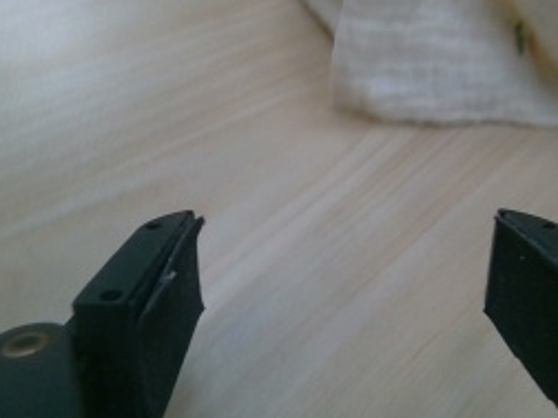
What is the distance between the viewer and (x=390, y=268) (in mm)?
157

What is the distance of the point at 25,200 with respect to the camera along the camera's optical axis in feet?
0.48

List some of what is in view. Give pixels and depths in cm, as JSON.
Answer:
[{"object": "cloth", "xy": [468, 47], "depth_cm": 21.1}]

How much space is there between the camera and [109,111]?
0.17m

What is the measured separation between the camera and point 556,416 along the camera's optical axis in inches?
5.46

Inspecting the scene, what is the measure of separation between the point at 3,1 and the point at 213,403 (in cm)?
17.5

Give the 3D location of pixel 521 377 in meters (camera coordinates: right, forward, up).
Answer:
(0.075, 0.144, -0.052)

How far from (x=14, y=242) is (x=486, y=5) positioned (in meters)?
0.21

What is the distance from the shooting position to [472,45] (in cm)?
21.2

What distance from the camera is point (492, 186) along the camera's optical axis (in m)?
0.19

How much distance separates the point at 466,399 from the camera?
0.450ft

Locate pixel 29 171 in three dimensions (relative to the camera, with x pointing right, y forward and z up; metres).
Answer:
(-0.078, 0.153, 0.012)

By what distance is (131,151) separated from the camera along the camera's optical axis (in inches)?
6.46

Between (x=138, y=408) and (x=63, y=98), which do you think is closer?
(x=138, y=408)

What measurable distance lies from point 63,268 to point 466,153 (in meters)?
0.15

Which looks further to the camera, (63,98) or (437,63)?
(437,63)

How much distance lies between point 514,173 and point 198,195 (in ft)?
0.42
